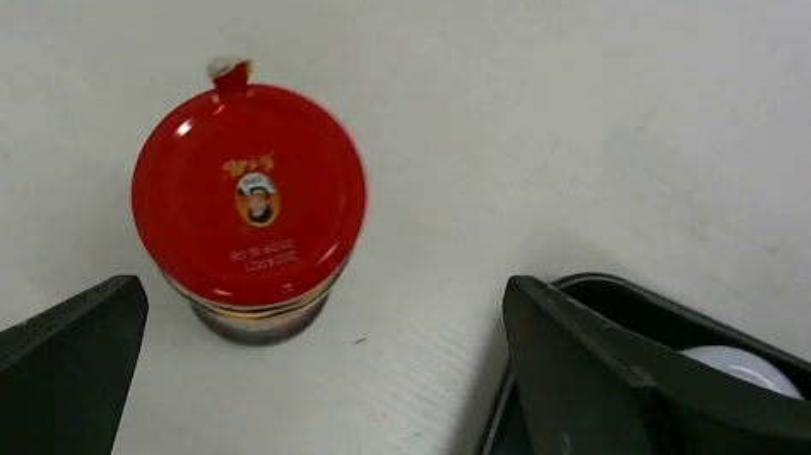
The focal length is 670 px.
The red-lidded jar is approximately 65 millimetres in width.
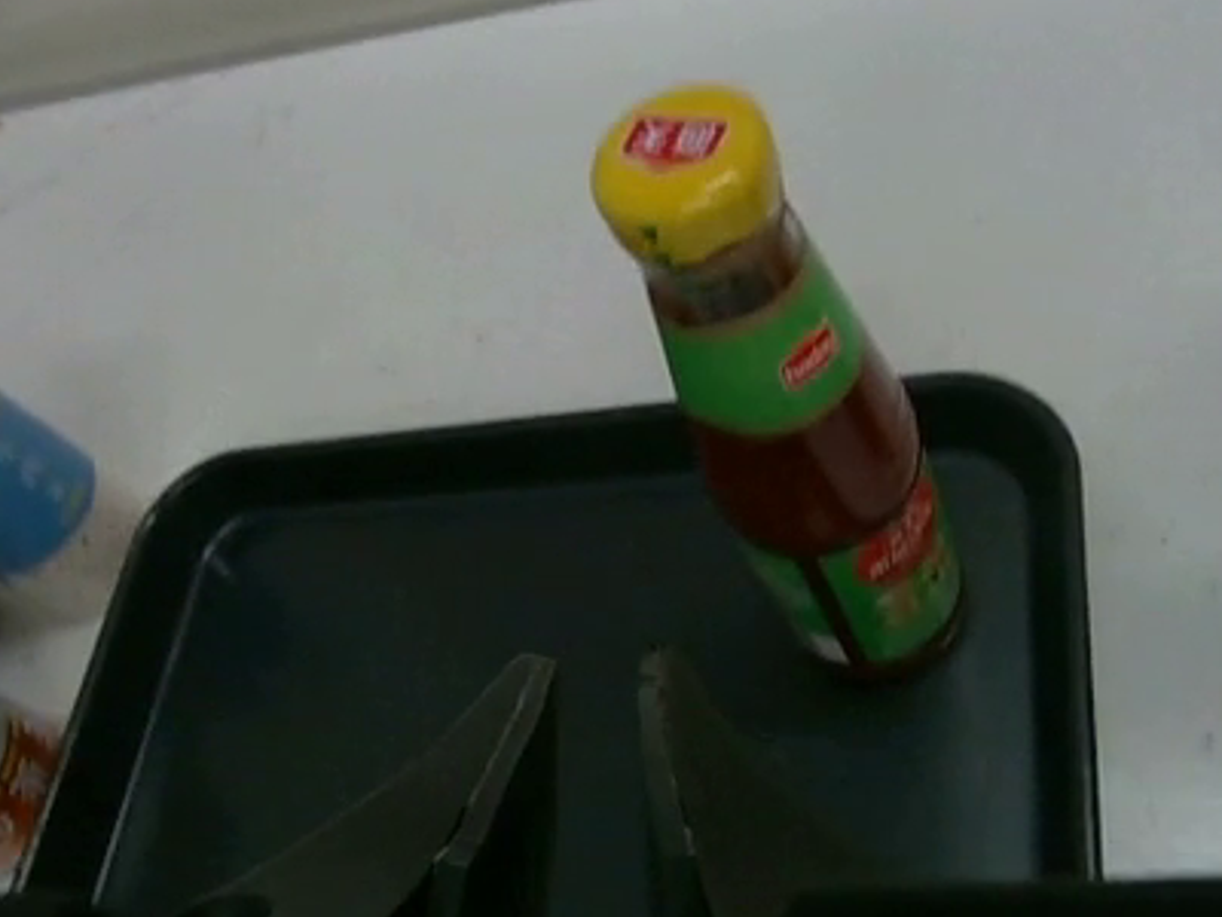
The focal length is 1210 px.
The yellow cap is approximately 32 millimetres in width.
